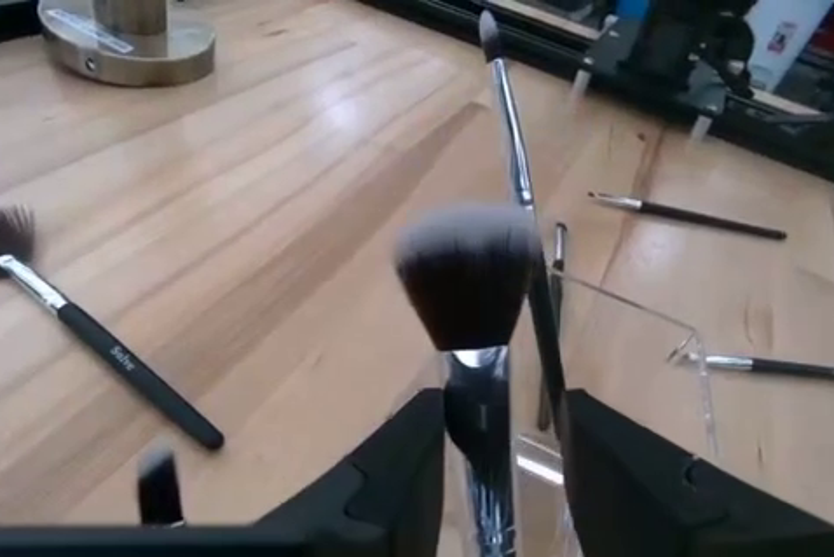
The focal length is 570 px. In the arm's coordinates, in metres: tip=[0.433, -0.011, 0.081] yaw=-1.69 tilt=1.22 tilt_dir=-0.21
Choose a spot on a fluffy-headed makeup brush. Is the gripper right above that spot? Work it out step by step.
Fluffy-headed makeup brush: pixel (470, 332)
Spot straight below the gripper: (505, 418)
Offset right in the picture: about -0.012 m
Offset up in the picture: about 0.001 m
Picture right, in the arm's axes = (cos(yaw), sin(yaw)) = (cos(-1.69), sin(-1.69)) = (-0.119, -0.993)
Picture up, in the arm's axes = (-sin(yaw), cos(yaw)) = (0.993, -0.119)
Move = offset right * picture right + offset up * picture up = -0.012 * (-0.119, -0.993) + 0.001 * (0.993, -0.119) = (0.002, 0.012) m
Goal = tip + move = (0.433, -0.011) + (0.002, 0.012) = (0.435, 0.001) m
Distance to move = sqrt(0.002^2 + 0.012^2) = 0.012 m
Lined up (within 0.02 m)? 0.012 < 0.02, so yes
